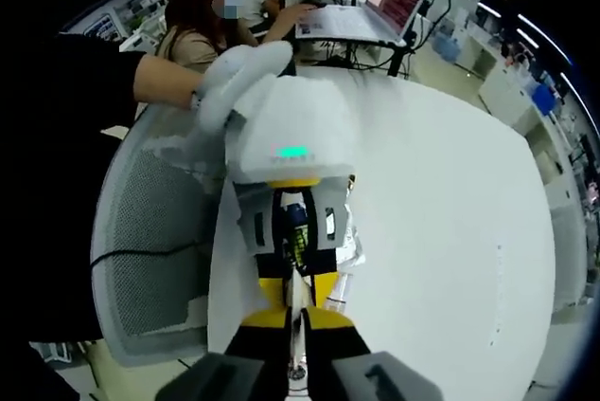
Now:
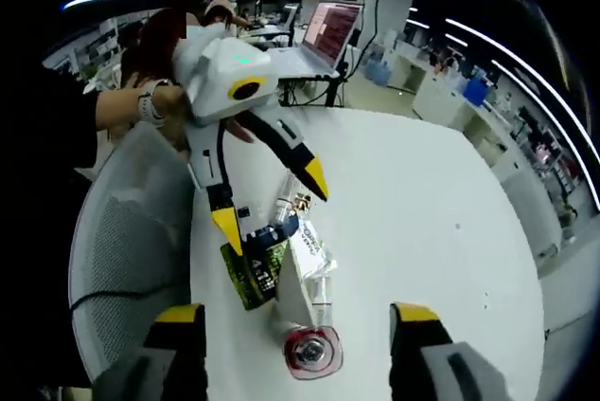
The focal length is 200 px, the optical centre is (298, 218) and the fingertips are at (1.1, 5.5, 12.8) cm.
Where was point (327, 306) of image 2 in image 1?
[342, 304]
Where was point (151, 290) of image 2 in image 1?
[174, 249]
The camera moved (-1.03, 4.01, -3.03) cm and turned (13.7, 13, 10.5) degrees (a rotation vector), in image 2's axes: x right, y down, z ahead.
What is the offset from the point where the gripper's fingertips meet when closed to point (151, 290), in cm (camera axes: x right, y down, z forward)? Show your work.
Same point in image 1: (174, 249)
Lens distortion: too large to triangulate
Depth by eye ≈ 22.4 cm
Right of the camera ≈ -22.0 cm
Down from the camera ≈ 10.8 cm
Offset = (right, down, depth) - fingertips = (-22.0, 10.8, 22.4) - (1.1, 5.5, 12.8) = (-23.1, 5.3, 9.6) cm
Between the fingers? no
